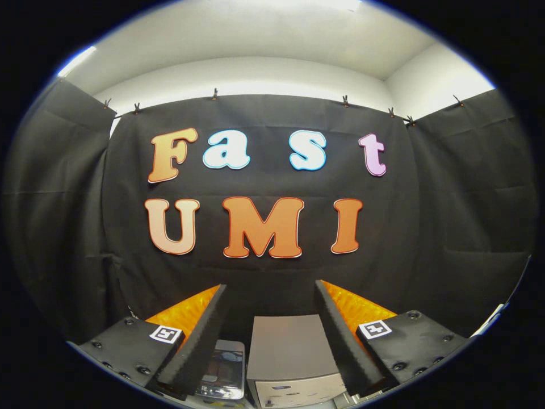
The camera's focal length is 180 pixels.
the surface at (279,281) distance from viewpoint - 852 mm
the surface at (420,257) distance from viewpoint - 837 mm
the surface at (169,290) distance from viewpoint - 824 mm
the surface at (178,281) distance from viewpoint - 829 mm
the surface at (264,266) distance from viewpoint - 850 mm
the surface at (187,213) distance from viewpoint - 841 mm
